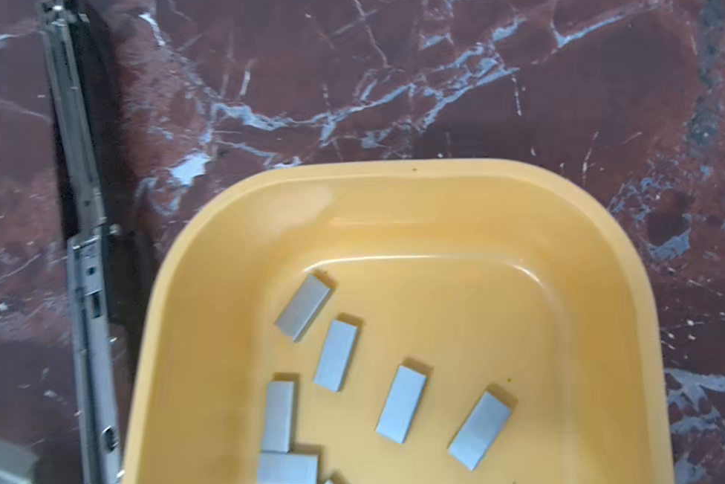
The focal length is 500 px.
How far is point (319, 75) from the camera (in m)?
0.265
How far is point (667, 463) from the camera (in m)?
0.135
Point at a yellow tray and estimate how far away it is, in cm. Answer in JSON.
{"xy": [483, 267], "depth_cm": 22.0}
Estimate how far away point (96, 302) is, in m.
0.228
